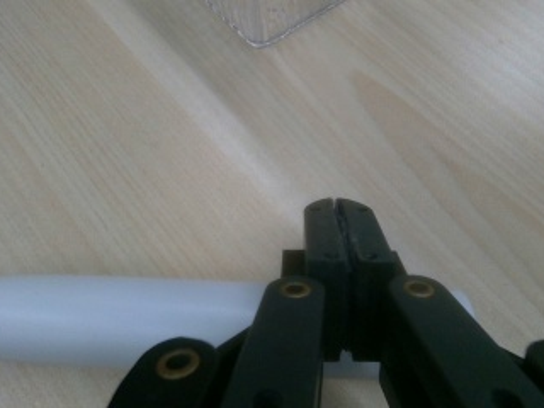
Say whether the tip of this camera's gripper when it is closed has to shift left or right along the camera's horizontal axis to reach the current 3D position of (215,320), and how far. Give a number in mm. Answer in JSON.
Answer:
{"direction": "left", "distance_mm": 31}

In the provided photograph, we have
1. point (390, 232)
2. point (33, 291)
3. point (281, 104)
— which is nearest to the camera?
point (33, 291)

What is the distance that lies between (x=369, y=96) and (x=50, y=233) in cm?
13.0

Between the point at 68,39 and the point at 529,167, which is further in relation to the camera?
the point at 68,39

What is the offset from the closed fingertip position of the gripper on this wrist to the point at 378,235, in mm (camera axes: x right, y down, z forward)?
(8, -1, -25)

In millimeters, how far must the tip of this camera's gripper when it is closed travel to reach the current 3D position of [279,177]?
35

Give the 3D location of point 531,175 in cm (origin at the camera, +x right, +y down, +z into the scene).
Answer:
(10.1, -1.1, 13.6)

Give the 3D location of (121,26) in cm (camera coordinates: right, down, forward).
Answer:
(-6.5, -7.8, 16.6)

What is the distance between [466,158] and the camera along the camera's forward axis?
0.139 metres

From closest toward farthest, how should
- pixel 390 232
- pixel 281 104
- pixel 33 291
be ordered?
pixel 33 291 → pixel 390 232 → pixel 281 104

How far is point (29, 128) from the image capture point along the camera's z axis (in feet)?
0.484

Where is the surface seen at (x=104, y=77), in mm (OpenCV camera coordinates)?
(-68, -52, 156)

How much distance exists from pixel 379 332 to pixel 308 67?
0.385 feet

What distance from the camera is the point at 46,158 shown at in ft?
0.467

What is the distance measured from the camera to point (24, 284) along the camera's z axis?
0.097 m

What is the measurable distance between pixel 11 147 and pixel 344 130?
4.97 inches

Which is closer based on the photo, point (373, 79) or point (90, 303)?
point (90, 303)

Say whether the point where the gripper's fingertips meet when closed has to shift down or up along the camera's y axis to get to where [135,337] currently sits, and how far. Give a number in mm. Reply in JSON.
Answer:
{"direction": "down", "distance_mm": 22}

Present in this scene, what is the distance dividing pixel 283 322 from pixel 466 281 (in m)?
0.088

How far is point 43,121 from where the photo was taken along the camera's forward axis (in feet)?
0.488

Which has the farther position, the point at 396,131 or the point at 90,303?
the point at 396,131

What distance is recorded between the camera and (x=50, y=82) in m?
0.155

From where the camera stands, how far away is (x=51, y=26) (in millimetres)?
167

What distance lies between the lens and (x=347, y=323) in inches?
3.11

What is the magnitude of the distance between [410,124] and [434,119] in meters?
0.011

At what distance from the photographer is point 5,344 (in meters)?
0.110

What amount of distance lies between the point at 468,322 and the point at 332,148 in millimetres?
92
